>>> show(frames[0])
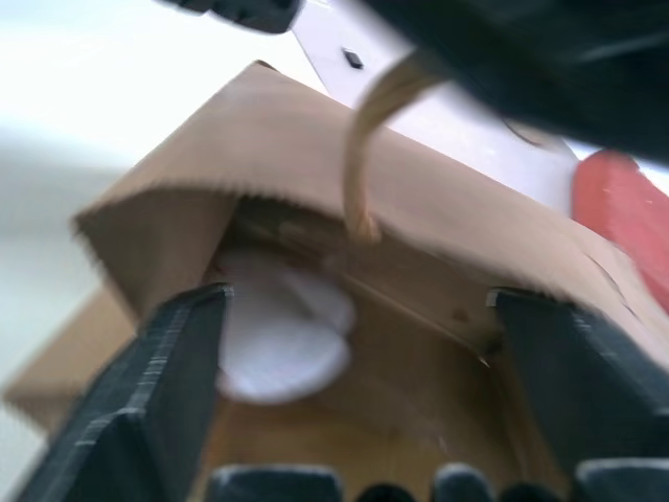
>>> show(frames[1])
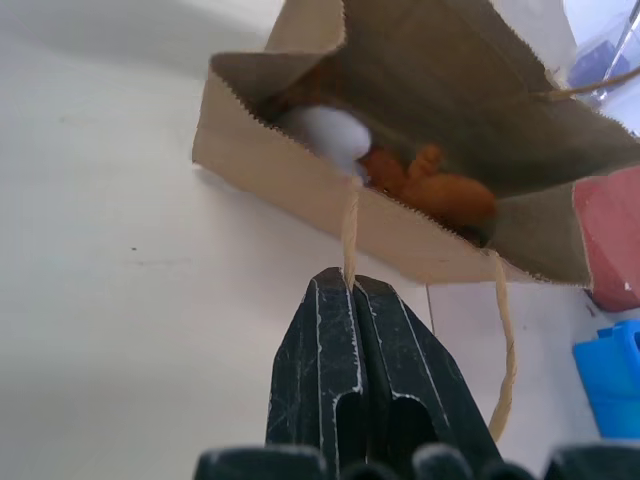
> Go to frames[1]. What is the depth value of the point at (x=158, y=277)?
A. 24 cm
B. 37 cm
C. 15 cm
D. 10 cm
A. 24 cm
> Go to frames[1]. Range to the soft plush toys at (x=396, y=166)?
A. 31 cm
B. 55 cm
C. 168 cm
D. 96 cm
A. 31 cm
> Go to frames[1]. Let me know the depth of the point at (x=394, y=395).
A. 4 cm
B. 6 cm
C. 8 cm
B. 6 cm
